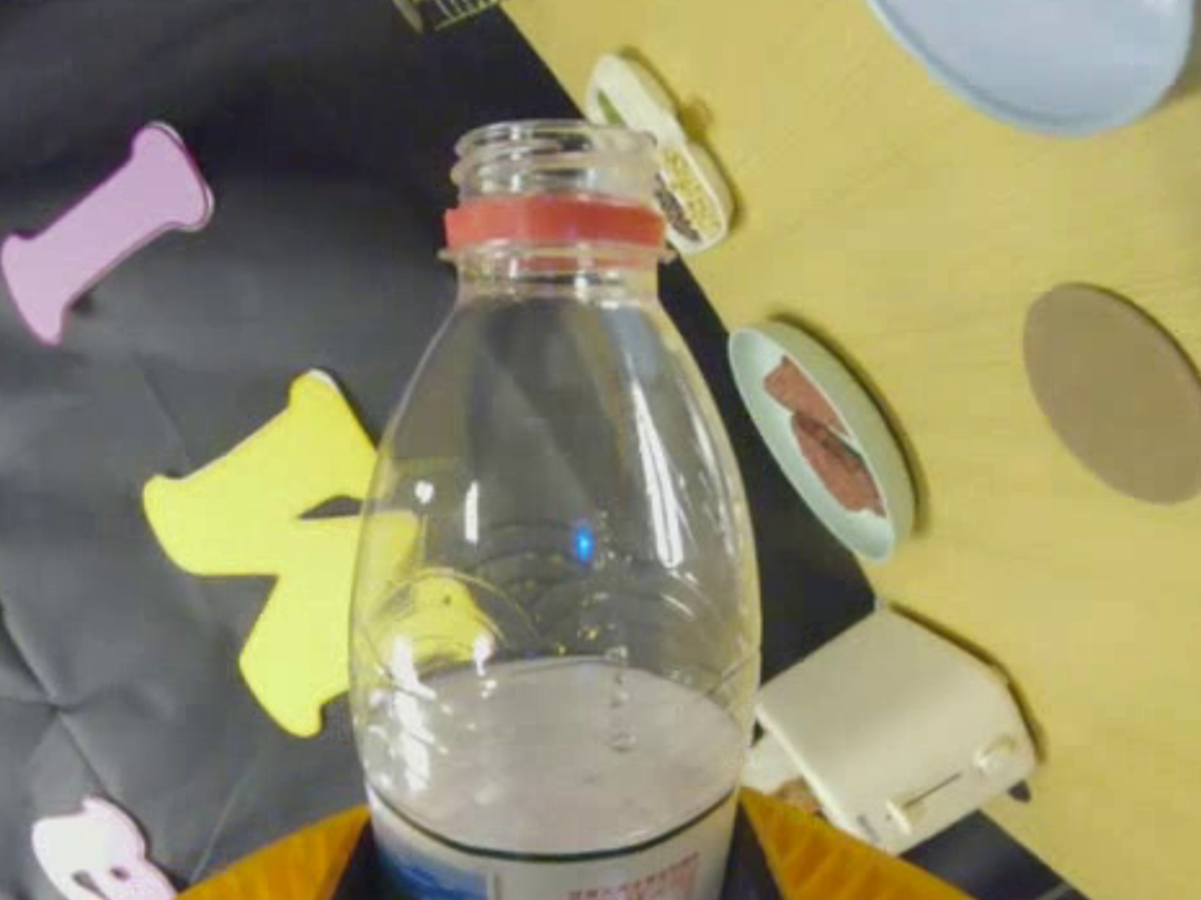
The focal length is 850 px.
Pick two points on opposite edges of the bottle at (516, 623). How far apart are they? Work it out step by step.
Real size ≈ 5.5 cm
Endpoints: (355, 616), (757, 635)
Apparent size = √((757 − 355)² + (635 − 616)²) = 402 px
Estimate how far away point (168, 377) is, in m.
0.85
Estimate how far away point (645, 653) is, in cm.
10.3
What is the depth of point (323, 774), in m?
0.87
